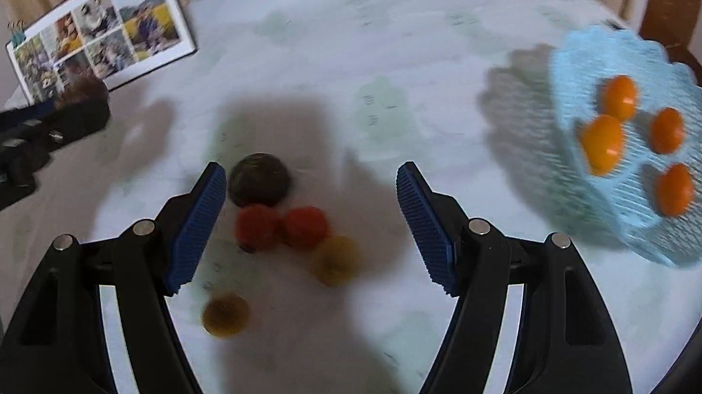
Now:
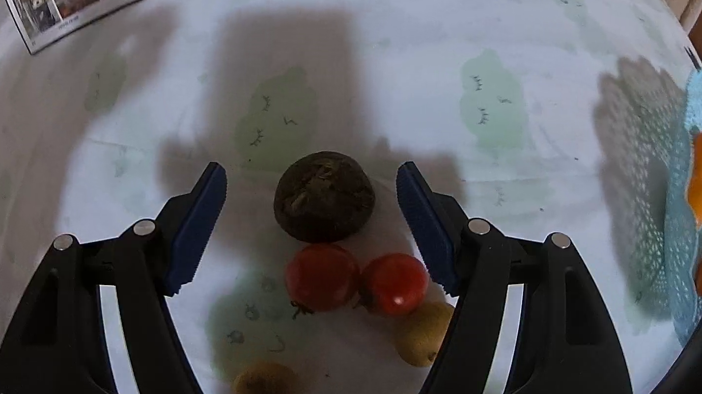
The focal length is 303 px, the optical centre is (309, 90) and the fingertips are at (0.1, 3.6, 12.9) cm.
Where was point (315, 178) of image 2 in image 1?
[247, 164]
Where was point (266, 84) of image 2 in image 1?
[223, 126]
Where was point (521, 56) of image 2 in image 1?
[409, 74]
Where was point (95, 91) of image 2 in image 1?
[103, 147]
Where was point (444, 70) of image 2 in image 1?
[344, 97]
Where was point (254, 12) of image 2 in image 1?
[214, 80]
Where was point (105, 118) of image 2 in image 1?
[113, 164]
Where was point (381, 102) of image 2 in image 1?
[299, 124]
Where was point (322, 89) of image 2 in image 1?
[259, 123]
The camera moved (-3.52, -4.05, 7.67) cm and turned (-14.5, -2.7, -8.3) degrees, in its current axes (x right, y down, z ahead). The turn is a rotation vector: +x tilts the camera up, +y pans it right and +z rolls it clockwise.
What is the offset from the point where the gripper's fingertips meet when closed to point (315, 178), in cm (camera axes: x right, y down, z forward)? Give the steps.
In image 1: (247, 164)
Lens distortion: small
With the camera's turn undone = (247, 164) rotated by (14.5, 2.7, 8.3) degrees = (259, 78)
Disparity in y = 78 - 178 = -100 px
Pixels from centre = 78 - 90 = -12 px
Depth = (focal length · move down - pixels from centre · move ahead) / disparity = (303 · (-4.05) - (-12) · 7.67) / (-100) = (-1227.15 - (-92.04)) / (-100) = -1135.11 / (-100) = 11.4 cm
Right of the camera = (x - centre x) · depth / focal length = (315 - 309) · 11.4 / 303 = 0.2 cm
Down from the camera = (y - centre y) · depth / focal length = (178 - 90) · 11.4 / 303 = 3.3 cm
Offset = (right, down, depth) - fingertips = (0.2, 3.3, 11.4) - (0.1, 3.6, 12.9) = (0.1, -0.3, -1.5) cm
Would closing now pinch that exact spot? yes
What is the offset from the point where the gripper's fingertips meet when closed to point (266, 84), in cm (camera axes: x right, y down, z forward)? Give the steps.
In image 1: (223, 126)
Lens distortion: small
With the camera's turn undone = (223, 126) rotated by (14.5, 2.7, 8.3) degrees = (239, 37)
Disparity in y = 37 - 84 = -47 px
Pixels from centre = 37 - 90 = -53 px
Depth = (focal length · move down - pixels from centre · move ahead) / disparity = (303 · (-4.05) - (-53) · 7.67) / (-47) = (-1227.15 - (-406.51)) / (-47) = -820.64 / (-47) = 17.5 cm
Right of the camera = (x - centre x) · depth / focal length = (266 - 309) · 17.5 / 303 = -2.5 cm
Down from the camera = (y - centre y) · depth / focal length = (84 - 90) · 17.5 / 303 = -0.3 cm
Offset = (right, down, depth) - fingertips = (-2.5, -0.3, 17.5) - (0.1, 3.6, 12.9) = (-2.6, -3.9, 4.6) cm
Would closing now pinch that exact spot? no
